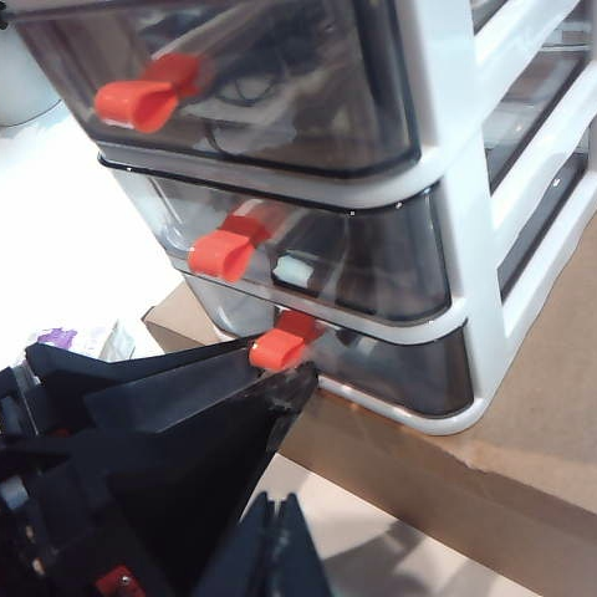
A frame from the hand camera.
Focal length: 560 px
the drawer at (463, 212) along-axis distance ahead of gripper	7.6 centimetres
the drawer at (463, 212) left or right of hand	right
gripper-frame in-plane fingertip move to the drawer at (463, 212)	4.2 centimetres to the right, 2.3 centimetres up
